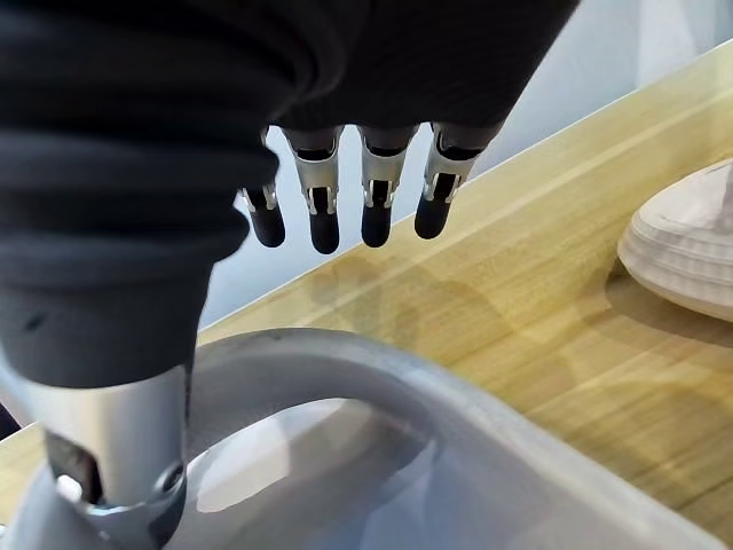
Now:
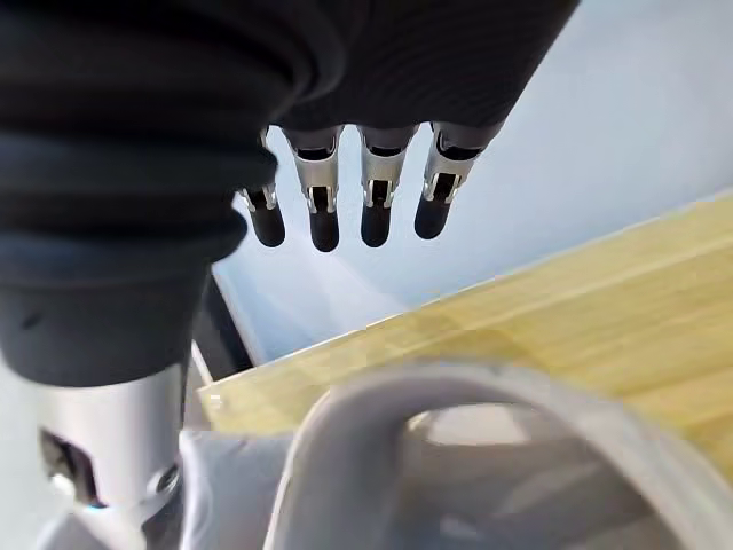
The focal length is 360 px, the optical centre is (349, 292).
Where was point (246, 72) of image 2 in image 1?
on the gripper
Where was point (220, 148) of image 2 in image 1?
on the gripper
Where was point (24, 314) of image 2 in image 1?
on the gripper
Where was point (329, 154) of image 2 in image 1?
on the gripper
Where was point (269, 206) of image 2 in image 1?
on the gripper
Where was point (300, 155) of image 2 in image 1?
on the gripper
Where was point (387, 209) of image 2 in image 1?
on the gripper
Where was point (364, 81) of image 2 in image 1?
on the gripper
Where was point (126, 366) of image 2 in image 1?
on the gripper
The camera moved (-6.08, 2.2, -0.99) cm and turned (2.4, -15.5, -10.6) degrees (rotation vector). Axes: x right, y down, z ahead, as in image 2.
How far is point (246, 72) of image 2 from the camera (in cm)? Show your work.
Match in image 1: it moves with the camera, so can't triangulate
Depth ≈ 4.7 cm
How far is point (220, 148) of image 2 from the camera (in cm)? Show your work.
Match in image 1: it moves with the camera, so can't triangulate
Depth ≈ 5.2 cm
